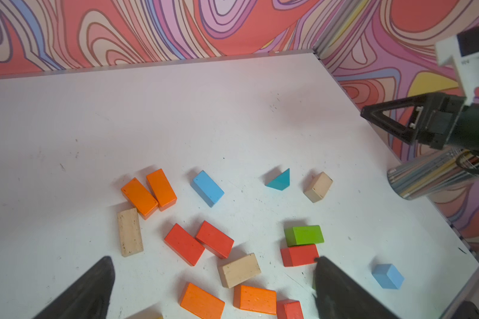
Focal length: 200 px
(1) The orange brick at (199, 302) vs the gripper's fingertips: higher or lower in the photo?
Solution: Lower
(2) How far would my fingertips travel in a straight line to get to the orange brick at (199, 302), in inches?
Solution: 9.3 in
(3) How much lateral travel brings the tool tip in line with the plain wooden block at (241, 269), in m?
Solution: Right: 0.047 m
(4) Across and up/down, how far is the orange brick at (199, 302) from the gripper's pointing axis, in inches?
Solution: Left: 0.7 in and down: 8.4 in
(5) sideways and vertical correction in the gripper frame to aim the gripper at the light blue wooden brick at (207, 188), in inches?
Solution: Left: 0.3 in and down: 5.2 in
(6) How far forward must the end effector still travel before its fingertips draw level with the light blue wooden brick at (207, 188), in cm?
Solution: 23.8 cm
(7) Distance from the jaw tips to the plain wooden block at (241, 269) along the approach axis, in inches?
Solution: 5.5 in
